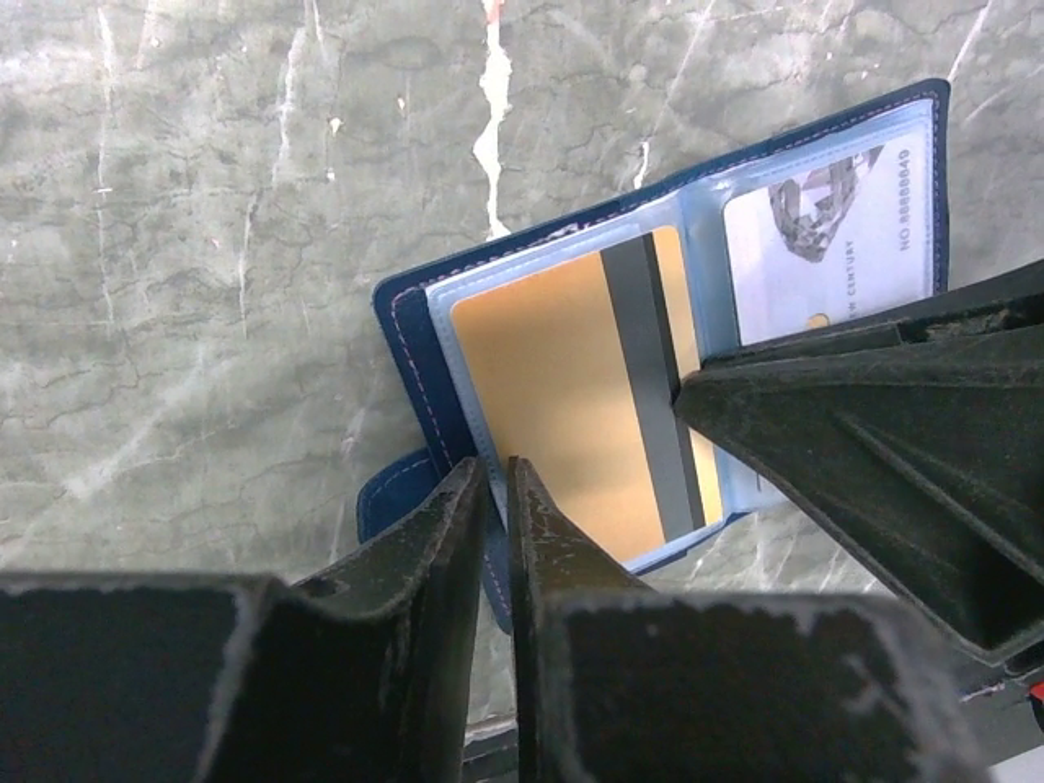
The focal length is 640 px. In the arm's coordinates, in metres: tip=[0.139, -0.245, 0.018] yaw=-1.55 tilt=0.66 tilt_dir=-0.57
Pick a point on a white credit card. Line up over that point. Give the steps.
White credit card: at (827, 243)
Going straight down, the gripper lands at: (508, 457)
Gap right in the picture ≈ 0.079 m
Gap up in the picture ≈ 0.050 m
Picture right, in the arm's axes = (cos(yaw), sin(yaw)) = (cos(-1.55), sin(-1.55)) = (0.021, -1.000)
Picture up, in the arm's axes = (-sin(yaw), cos(yaw)) = (1.000, 0.021)
Move = gap right * picture right + gap up * picture up = 0.079 * (0.021, -1.000) + 0.050 * (1.000, 0.021) = (0.052, -0.078) m
Goal = tip + move = (0.139, -0.245) + (0.052, -0.078) = (0.191, -0.323) m
Length of the move = sqrt(0.052^2 + (-0.078)^2) = 0.094 m
Lined up before the move (within 0.02 m)? 0.094 >= 0.02, so no
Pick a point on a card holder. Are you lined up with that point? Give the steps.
Card holder: at (694, 199)
Going straight down, the gripper lands at: (508, 457)
Gap right in the picture ≈ 0.043 m
Gap up in the picture ≈ 0.061 m
Picture right, in the arm's axes = (cos(yaw), sin(yaw)) = (cos(-1.55), sin(-1.55)) = (0.021, -1.000)
Picture up, in the arm's axes = (-sin(yaw), cos(yaw)) = (1.000, 0.021)
Move = gap right * picture right + gap up * picture up = 0.043 * (0.021, -1.000) + 0.061 * (1.000, 0.021) = (0.062, -0.042) m
Goal = tip + move = (0.139, -0.245) + (0.062, -0.042) = (0.201, -0.287) m
Length of the move = sqrt(0.062^2 + (-0.042)^2) = 0.075 m
Lined up (within 0.02 m)? 0.075 >= 0.02, so no
